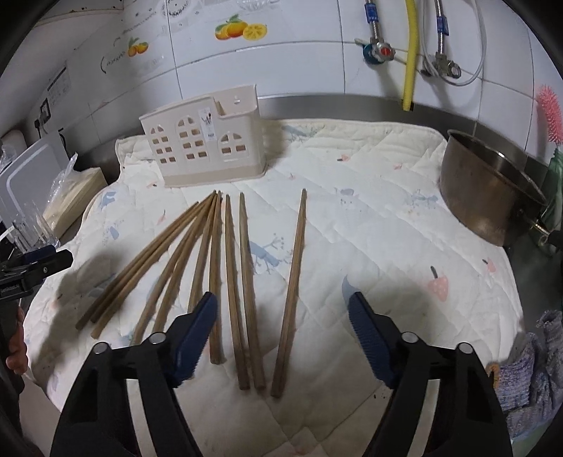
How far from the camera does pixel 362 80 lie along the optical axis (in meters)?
0.298

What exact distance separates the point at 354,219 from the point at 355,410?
189 millimetres

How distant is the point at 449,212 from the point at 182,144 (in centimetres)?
39.8

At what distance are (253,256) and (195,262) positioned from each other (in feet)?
0.205

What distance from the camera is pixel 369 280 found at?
173 mm

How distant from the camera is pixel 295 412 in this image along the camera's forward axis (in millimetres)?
104

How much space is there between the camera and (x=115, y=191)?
0.357 m

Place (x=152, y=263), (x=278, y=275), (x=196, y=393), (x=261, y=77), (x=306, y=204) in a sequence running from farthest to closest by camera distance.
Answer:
(x=261, y=77) > (x=306, y=204) > (x=152, y=263) > (x=278, y=275) > (x=196, y=393)

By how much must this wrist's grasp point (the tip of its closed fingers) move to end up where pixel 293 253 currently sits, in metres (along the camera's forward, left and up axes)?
(0.074, -0.011, 0.022)

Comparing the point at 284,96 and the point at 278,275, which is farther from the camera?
the point at 284,96

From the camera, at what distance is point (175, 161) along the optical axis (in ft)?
1.014

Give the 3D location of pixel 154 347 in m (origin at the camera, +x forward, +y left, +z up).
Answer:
(0.063, 0.047, -0.040)

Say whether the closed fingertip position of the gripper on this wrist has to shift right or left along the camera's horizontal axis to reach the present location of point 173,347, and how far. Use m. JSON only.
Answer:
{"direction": "left", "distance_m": 0.040}

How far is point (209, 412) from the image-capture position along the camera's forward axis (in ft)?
0.346

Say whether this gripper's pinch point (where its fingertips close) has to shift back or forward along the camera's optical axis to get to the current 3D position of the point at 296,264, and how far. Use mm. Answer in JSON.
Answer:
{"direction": "forward", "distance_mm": 65}

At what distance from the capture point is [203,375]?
12.7 cm

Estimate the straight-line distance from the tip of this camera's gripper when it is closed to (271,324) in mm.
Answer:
40

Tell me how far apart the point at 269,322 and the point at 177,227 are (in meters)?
0.176

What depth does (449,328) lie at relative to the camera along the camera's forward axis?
126mm

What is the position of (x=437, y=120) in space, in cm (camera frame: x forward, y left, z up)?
(29.4, -30.7, 23.2)

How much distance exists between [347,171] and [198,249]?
0.246 m

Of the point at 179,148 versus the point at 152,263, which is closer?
the point at 152,263

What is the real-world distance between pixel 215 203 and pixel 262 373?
0.221 m

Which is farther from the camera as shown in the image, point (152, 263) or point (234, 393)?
point (152, 263)

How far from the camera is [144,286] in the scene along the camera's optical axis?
0.626 ft

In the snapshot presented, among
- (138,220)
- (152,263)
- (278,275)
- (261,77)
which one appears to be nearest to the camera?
(278,275)

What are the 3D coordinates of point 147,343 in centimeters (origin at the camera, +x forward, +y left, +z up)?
(6.5, 5.1, -4.0)
